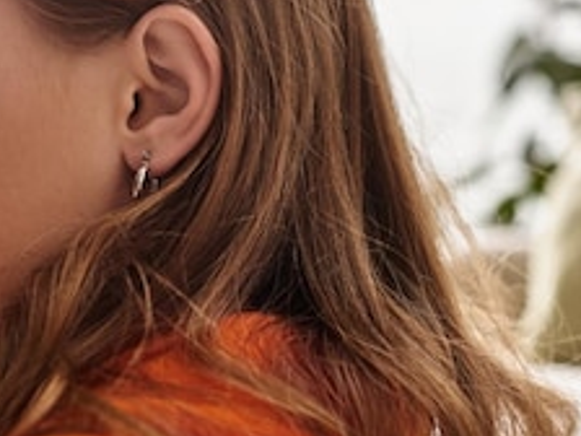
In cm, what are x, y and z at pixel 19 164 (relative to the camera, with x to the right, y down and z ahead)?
(-13, -3, 78)

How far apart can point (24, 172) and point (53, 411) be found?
0.52 ft

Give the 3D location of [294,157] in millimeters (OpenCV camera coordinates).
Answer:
(2, -31, 830)

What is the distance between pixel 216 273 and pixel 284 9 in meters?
0.15

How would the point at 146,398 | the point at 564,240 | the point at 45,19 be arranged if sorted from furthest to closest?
the point at 564,240, the point at 45,19, the point at 146,398

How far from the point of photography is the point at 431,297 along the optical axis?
876 millimetres

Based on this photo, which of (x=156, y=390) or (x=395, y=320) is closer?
(x=156, y=390)

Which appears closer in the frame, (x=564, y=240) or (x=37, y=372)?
(x=37, y=372)

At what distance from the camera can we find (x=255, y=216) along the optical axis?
0.80 metres

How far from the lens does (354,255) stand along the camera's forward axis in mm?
822

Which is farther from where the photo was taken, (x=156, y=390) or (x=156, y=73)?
(x=156, y=73)

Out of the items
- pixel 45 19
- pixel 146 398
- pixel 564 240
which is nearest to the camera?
pixel 146 398

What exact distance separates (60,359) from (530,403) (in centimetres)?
25

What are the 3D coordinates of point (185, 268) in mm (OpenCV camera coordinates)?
(-50, 24, 786)

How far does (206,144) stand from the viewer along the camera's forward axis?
813 millimetres

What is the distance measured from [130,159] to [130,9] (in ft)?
0.24

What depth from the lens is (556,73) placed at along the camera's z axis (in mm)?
2592

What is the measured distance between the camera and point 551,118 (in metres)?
3.19

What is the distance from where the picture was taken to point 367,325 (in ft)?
2.63

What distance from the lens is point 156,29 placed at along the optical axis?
799 millimetres

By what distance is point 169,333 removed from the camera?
0.73 metres

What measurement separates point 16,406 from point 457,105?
2512mm
